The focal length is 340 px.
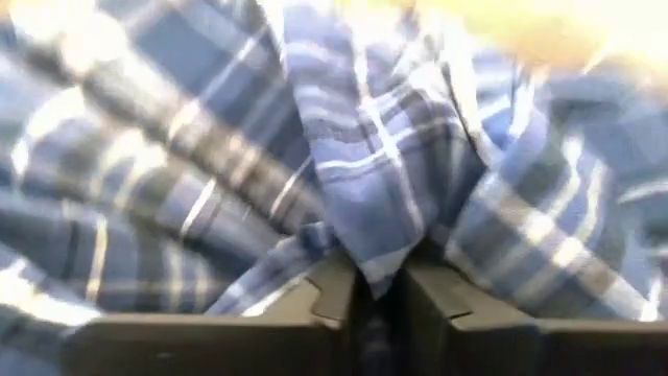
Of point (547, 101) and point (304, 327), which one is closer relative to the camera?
point (304, 327)

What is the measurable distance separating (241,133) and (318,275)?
0.193 feet

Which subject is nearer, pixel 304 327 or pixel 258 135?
pixel 304 327

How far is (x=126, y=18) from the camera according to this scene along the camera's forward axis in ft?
0.407

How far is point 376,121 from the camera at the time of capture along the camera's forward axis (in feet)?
0.291

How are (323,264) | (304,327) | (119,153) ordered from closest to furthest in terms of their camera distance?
(304,327), (323,264), (119,153)

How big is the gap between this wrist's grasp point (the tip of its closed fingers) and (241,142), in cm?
5.4

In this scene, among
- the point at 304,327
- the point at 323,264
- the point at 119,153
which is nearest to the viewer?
the point at 304,327

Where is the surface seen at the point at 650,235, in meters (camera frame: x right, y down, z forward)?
(0.087, 0.012, 0.093)

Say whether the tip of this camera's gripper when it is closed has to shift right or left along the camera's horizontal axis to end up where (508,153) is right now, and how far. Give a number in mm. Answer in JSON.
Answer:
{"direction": "right", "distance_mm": 31}

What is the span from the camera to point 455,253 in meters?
0.078

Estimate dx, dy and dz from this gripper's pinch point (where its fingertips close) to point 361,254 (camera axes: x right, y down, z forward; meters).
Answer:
(-0.004, -0.005, -0.032)

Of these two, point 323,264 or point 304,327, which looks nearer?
point 304,327

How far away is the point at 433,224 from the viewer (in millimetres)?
83

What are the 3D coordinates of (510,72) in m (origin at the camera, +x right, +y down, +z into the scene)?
(0.051, -0.035, 0.098)

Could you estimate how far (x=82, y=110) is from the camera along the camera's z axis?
0.117 m

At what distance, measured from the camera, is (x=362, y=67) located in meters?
0.099

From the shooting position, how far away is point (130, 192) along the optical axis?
0.352 feet

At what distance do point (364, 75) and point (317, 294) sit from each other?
0.063 m

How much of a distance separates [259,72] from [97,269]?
0.081m

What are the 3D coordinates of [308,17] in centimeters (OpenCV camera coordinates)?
(-0.9, -5.3, 10.3)

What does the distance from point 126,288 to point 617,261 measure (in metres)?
0.133

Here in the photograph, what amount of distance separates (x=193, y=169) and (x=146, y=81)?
3.8 cm

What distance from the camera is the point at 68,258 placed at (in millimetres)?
106

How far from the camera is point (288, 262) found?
3.69 inches

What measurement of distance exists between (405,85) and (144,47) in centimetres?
9.6
